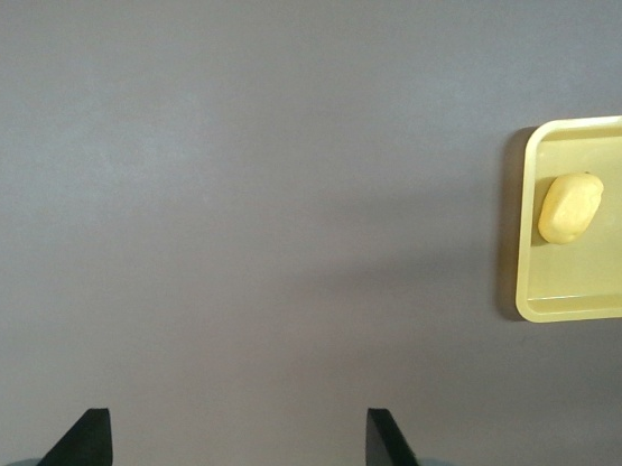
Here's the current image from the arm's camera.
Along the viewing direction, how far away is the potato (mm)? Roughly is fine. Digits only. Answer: 525
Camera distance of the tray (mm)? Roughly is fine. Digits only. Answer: 578
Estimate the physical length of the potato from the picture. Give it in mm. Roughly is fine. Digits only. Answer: 90
